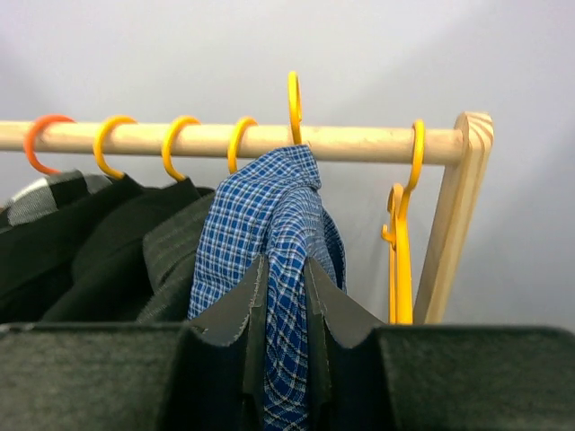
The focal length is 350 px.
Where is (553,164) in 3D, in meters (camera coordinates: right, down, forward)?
(0.368, -0.076, 0.486)

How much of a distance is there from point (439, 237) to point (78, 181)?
1.140ft

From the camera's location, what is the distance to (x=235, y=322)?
8.1 centimetres

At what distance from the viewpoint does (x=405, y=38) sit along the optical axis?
441mm

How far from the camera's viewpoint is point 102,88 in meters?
0.51

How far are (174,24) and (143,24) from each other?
4.4 cm

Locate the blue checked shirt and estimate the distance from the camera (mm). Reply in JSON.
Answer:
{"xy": [269, 215], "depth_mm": 166}

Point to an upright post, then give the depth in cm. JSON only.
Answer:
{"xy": [454, 224], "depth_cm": 28.3}

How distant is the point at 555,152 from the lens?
47.9 centimetres

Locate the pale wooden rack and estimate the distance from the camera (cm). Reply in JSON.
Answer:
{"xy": [359, 144], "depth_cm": 28.6}

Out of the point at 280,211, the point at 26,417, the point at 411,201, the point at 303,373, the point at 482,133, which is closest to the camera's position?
the point at 26,417

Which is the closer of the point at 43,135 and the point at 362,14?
the point at 43,135

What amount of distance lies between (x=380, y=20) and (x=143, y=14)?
0.31 m

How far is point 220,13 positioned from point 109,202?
297 millimetres

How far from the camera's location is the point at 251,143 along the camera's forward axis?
29.2cm

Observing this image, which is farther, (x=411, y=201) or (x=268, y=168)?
(x=411, y=201)

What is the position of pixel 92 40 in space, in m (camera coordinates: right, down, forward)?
(-0.275, -0.248, 0.483)

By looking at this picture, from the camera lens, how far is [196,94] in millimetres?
501

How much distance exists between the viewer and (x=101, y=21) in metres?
0.47

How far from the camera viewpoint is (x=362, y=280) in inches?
24.57
